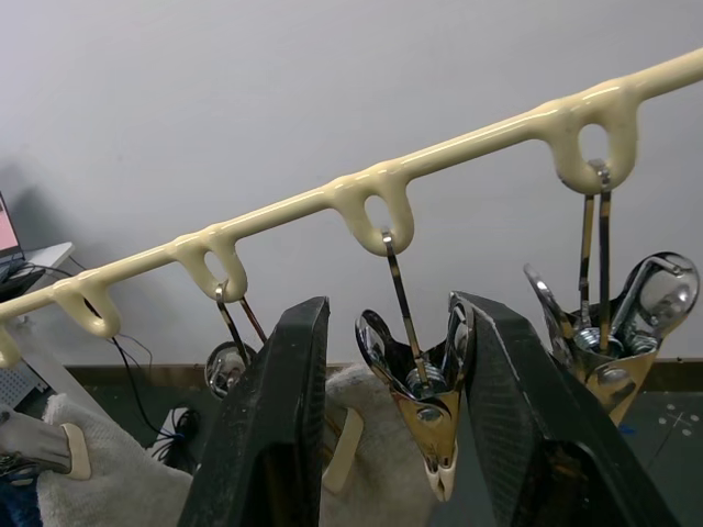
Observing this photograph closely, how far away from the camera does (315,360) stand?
0.079 metres

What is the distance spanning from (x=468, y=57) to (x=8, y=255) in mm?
1018

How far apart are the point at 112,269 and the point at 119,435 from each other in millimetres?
67

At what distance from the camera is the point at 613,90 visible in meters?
0.101

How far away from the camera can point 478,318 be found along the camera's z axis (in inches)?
3.49

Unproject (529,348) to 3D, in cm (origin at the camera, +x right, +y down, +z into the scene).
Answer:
(3.1, 1.5, 7.4)

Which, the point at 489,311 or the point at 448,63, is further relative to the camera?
the point at 448,63

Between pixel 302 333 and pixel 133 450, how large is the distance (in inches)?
4.97

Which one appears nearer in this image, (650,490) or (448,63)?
(650,490)

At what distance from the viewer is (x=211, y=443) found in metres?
0.061

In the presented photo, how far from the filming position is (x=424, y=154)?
0.371ft

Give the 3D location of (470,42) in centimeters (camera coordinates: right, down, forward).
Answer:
(18.3, -33.9, 66.2)

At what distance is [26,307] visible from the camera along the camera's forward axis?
0.152m

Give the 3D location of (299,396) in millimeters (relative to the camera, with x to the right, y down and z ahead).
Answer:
(-8, 21, 66)

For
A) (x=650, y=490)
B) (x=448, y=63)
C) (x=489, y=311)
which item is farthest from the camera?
(x=448, y=63)

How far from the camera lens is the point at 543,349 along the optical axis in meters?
0.074

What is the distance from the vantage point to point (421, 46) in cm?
67.9

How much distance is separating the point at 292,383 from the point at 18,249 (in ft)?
3.681

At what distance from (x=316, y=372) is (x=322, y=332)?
0.013 metres

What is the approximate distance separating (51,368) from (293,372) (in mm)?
1096

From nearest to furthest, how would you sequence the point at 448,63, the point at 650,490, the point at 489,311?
the point at 650,490
the point at 489,311
the point at 448,63

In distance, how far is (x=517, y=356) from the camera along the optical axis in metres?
0.072
